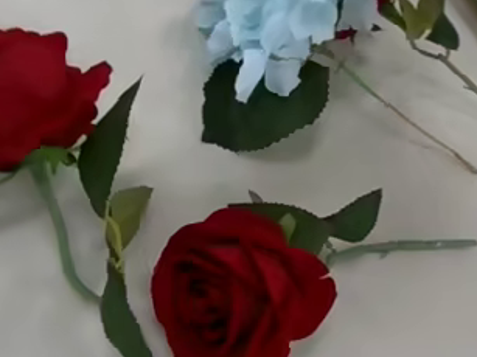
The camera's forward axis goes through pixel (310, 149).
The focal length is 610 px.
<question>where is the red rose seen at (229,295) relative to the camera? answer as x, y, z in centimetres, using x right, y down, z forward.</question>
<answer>[-4.0, 7.3, 30.2]</answer>
